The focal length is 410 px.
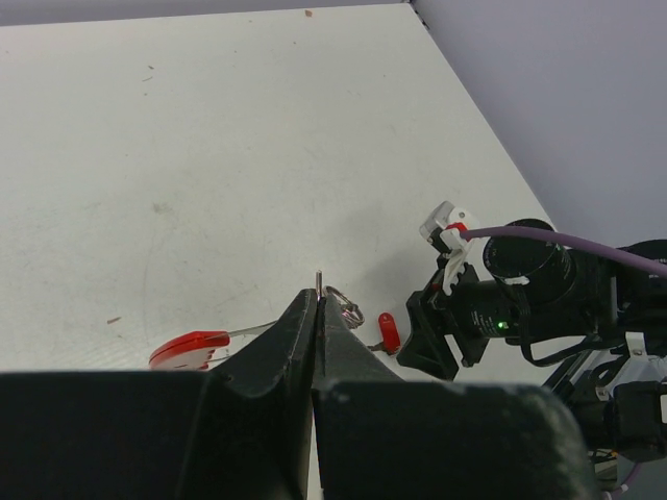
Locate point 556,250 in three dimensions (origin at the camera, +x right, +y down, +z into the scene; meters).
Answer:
(0.171, -0.003, 0.310)

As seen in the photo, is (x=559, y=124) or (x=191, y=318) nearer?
(x=191, y=318)

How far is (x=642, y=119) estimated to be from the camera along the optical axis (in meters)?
0.640

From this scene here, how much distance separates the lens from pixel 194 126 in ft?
1.659

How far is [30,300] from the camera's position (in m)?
0.370

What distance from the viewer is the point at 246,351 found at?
9.1cm

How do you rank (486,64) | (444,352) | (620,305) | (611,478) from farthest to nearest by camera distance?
(486,64), (611,478), (444,352), (620,305)

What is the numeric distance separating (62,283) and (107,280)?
0.039m

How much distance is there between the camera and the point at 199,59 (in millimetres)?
544

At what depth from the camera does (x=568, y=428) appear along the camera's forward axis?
0.032 meters

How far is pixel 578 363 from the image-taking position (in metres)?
0.653

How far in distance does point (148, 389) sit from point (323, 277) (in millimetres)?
475

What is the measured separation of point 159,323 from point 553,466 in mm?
428

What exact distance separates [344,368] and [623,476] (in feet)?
2.445

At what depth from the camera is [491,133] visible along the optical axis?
0.769m

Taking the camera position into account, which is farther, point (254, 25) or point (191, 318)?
point (254, 25)

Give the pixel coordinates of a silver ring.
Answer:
[347,305]

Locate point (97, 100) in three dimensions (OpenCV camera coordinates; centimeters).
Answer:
(-26.8, -17.7, 46.4)
